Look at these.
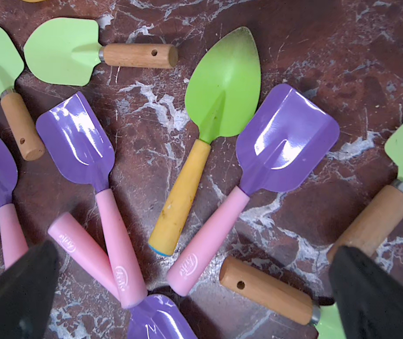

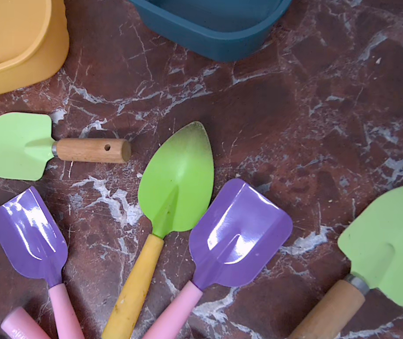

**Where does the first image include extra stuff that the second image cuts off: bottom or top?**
bottom

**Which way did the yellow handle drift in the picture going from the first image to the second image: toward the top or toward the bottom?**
toward the bottom

